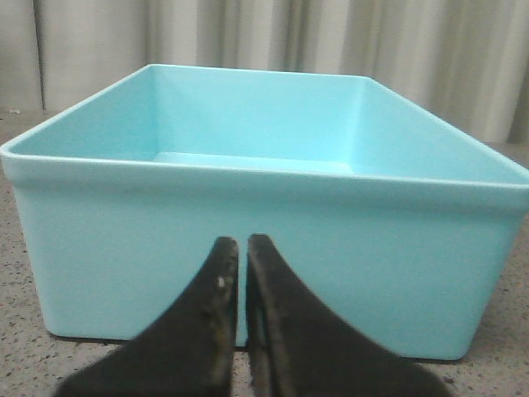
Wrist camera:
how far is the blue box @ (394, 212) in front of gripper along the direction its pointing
2.9 in
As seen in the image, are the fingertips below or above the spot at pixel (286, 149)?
below
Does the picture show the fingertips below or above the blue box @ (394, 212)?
below
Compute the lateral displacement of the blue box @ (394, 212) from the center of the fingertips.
right: 2.7 in
